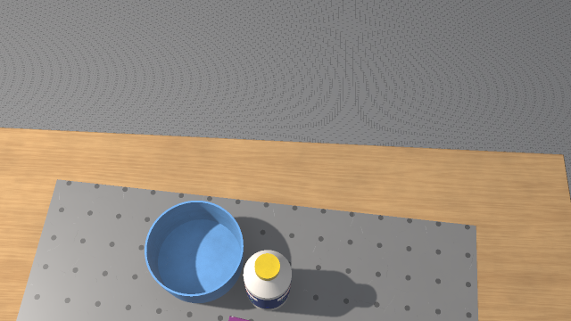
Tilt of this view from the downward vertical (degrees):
24
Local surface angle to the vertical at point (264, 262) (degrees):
90
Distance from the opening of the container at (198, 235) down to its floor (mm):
64
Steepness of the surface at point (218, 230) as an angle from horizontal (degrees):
0
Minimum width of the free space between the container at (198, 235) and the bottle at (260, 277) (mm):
10
